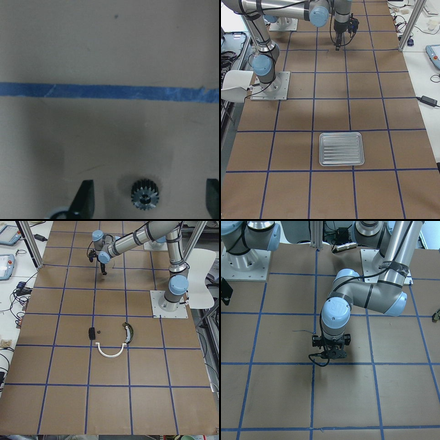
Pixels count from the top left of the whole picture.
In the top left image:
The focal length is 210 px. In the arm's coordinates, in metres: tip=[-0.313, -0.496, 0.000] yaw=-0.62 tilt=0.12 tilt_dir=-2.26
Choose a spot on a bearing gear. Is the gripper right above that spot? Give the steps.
Bearing gear: at (145, 196)
Where the gripper would land: (148, 179)
Error right in the image ≈ -0.003 m
Error up in the image ≈ -0.013 m
Image right, in the arm's axes = (cos(yaw), sin(yaw)) = (cos(-0.62), sin(-0.62)) = (0.814, -0.581)
Image up, in the arm's axes = (-sin(yaw), cos(yaw)) = (0.581, 0.814)
Move = error right * image right + error up * image up = -0.003 * (0.814, -0.581) + (-0.013) * (0.581, 0.814) = (-0.010, -0.009) m
New position = tip + move = (-0.313, -0.496) + (-0.010, -0.009) = (-0.323, -0.505) m
Distance to move = sqrt((-0.010)^2 + (-0.009)^2) = 0.013 m
Lined up (within 0.02 m)? 0.013 < 0.02, so yes
